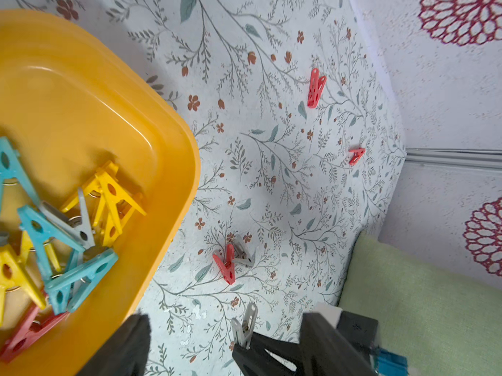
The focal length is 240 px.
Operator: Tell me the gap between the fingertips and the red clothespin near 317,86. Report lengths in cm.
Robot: 40.1 cm
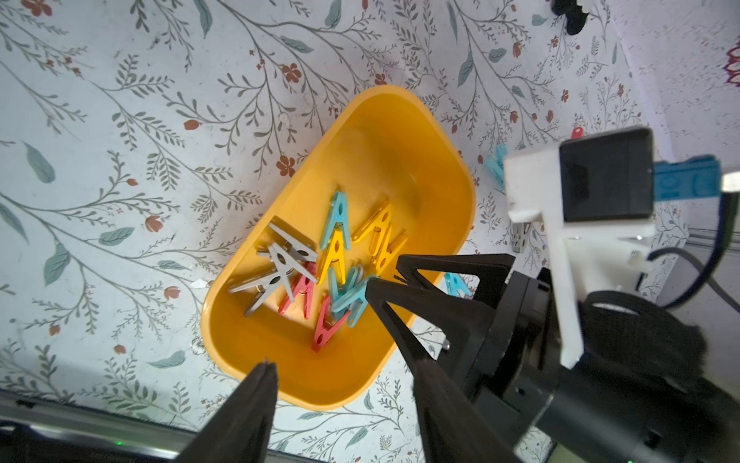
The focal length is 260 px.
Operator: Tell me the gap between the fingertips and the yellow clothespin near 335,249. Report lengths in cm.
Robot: 16.5 cm
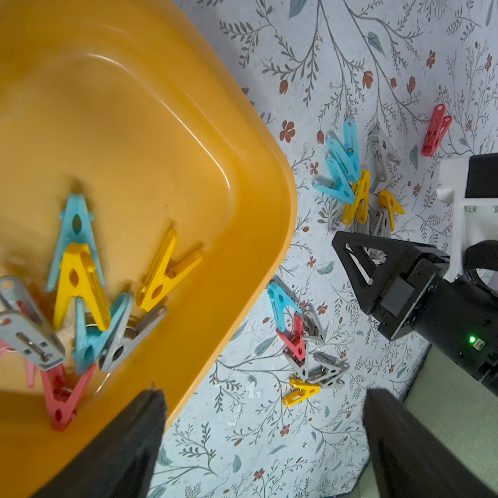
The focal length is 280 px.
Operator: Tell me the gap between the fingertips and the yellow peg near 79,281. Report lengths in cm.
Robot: 13.1 cm
